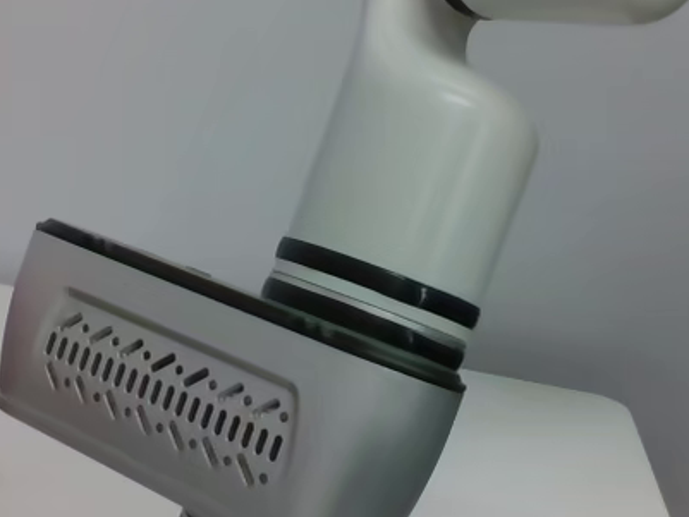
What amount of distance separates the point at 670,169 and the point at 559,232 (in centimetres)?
10.1

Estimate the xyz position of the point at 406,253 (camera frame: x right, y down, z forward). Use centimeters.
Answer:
(1.7, -0.1, 28.3)

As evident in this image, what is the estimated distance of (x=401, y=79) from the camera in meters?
0.292

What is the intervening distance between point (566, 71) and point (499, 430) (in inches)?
12.03

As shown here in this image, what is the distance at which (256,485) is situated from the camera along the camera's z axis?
26.1 centimetres

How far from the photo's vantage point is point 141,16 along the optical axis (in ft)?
2.882

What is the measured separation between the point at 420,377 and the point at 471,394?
0.575 meters

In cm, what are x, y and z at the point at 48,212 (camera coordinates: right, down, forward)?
(-26.3, -4.2, 92.2)

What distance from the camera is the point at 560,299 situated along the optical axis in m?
0.918

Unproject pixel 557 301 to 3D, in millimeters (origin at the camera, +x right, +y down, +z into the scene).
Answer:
(183, 37, 919)

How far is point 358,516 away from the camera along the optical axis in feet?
0.855

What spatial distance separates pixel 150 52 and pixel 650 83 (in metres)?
0.412

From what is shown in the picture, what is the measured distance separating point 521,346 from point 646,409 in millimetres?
123

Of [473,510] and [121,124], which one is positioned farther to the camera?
[121,124]

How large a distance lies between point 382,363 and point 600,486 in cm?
48.5

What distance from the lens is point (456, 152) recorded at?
286 millimetres

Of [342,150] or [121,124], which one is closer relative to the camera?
[342,150]

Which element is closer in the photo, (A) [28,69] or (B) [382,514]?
(B) [382,514]

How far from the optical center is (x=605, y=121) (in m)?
0.882

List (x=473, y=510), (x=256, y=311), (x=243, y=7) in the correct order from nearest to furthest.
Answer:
1. (x=256, y=311)
2. (x=473, y=510)
3. (x=243, y=7)

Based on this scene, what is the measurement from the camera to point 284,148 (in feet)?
2.957

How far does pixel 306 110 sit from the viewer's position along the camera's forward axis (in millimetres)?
893

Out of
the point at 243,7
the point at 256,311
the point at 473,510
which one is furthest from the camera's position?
the point at 243,7
